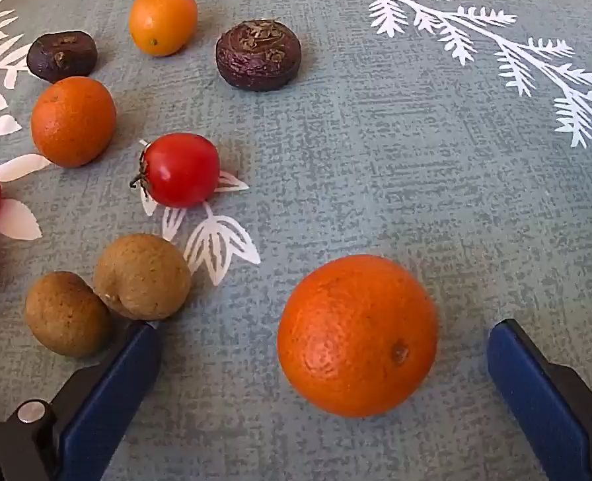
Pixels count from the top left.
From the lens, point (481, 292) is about 11.5 cm away.
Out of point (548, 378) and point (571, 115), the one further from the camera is point (571, 115).
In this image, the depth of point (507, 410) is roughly 9.4 cm.
